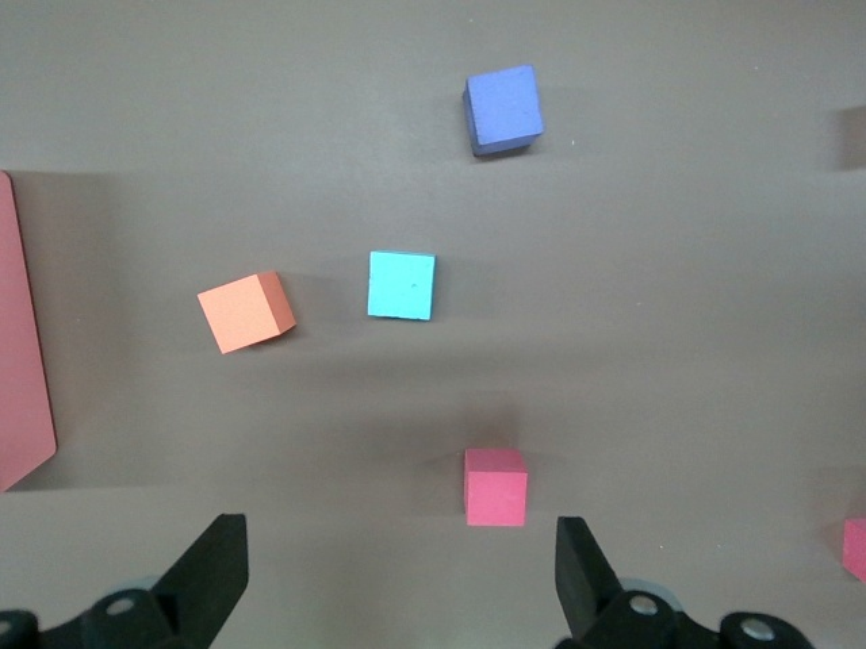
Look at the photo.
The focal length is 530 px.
Imagine showing someone this image flipped left-to-right; which object would they see farther right, the pink block near x=494, y=479 or the orange block near x=248, y=311?
=> The orange block.
Suppose the frame were flipped horizontally; would the pink block near x=494, y=479 then be rightward of the orange block near x=248, y=311?
=> No.
